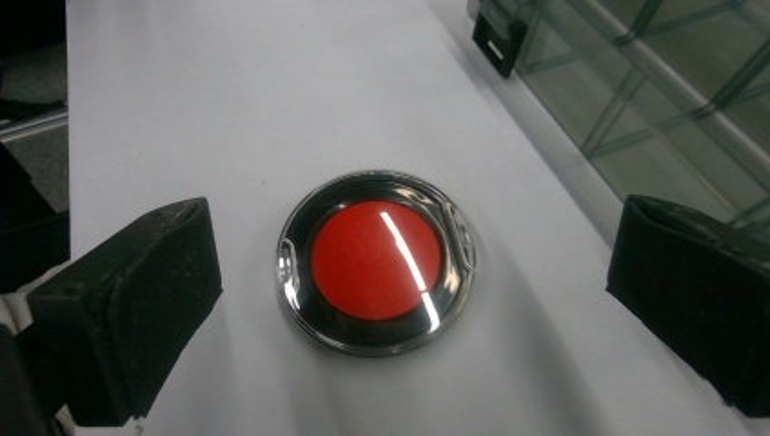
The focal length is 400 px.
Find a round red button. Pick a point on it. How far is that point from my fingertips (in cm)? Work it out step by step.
Where the fingertips would meet: pixel (415, 240), depth ≈ 11.2 cm
Round red button: pixel (376, 260), depth ≈ 12.3 cm
Ahead = object depth − fingertip depth = 12.3 − 11.2 = 1.1 cm
Right of the fingertips ≈ -1.1 cm
Down from the fingertips ≈ 0.7 cm
Total distance = √(ahead² + right² + down²) = √(1.1² + (-1.1)² + 0.7²) = 1.7 cm
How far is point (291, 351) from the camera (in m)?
0.117
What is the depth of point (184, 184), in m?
0.148
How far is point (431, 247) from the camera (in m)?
0.126
